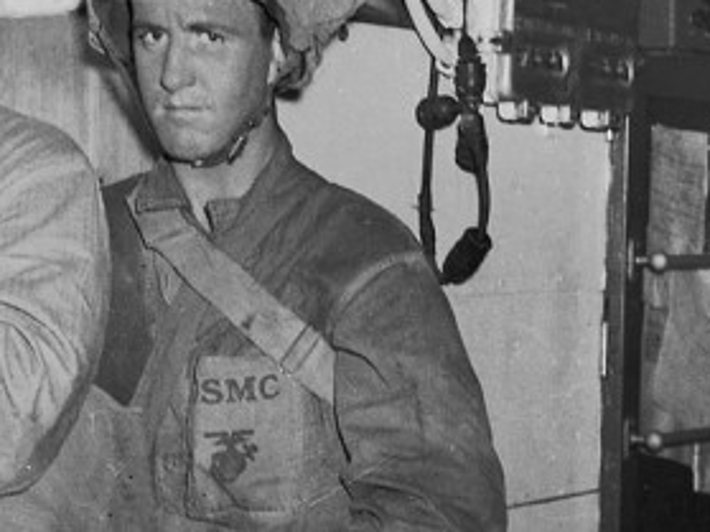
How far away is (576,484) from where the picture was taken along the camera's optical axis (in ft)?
15.0

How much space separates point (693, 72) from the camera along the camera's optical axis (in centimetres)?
482

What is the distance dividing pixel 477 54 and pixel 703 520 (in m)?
1.80

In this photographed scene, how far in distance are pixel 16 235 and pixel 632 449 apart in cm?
294

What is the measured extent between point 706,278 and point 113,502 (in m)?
2.96

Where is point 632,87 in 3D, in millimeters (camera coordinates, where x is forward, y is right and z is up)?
(4582, 814, 524)

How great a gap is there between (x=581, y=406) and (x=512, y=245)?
60 centimetres

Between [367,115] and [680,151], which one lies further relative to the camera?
[680,151]

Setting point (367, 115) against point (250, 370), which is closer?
point (250, 370)

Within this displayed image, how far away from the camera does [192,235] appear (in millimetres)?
2806

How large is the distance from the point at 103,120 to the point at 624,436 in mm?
2012

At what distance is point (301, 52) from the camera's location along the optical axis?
2.99 meters

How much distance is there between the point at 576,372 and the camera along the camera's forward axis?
4578 mm

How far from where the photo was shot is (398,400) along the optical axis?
2619 mm

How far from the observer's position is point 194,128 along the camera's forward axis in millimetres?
2812

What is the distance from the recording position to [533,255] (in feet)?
14.4

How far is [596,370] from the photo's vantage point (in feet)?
15.3

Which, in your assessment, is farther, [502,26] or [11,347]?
[502,26]

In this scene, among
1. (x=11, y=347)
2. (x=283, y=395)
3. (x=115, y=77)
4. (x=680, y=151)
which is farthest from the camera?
(x=680, y=151)

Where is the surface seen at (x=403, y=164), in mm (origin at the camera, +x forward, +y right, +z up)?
(3984, 123, 261)

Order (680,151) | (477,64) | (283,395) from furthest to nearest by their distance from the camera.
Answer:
(680,151)
(477,64)
(283,395)

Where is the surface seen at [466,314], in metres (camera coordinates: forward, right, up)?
(4.18, 0.30, -0.13)

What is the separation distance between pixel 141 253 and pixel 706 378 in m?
2.64
